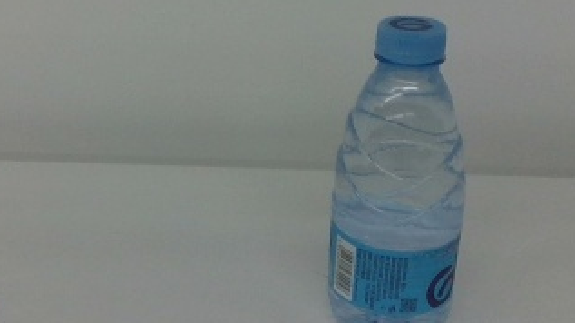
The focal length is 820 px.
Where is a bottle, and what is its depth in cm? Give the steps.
Pixel: (398, 198)
Edge pixels: (335, 177), (464, 185)
Size in the image = √((464 - 335)² + (185 - 177)²) = 129 px
Physical size ≈ 6.0 cm
Depth = focal length · physical size / size in the image = 820 · 6.0 / 129 = 38.1 cm
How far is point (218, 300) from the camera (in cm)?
47.1
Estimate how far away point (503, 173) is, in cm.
67.0
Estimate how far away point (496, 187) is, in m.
0.590
